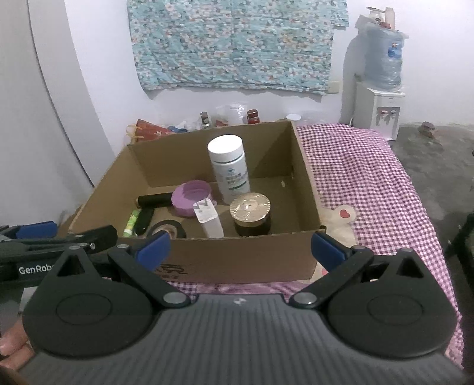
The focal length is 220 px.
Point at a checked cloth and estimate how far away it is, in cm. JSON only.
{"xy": [370, 177], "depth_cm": 39.1}
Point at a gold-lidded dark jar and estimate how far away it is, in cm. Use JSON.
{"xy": [252, 213], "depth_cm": 30.6}
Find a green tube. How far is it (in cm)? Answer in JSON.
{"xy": [131, 223], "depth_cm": 35.3}
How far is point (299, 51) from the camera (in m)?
1.176
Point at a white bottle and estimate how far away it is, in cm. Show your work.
Location: (229, 168)
Opposite edges: (213, 172), (246, 164)
Apparent span = √((246 - 213)² + (172 - 164)²) = 34 px
Real span ≈ 5.2 cm
Depth = focal length × real span / apparent span = 220 × 5.2 / 34 = 33.6 cm
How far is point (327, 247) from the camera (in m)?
0.105
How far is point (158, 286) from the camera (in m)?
0.061
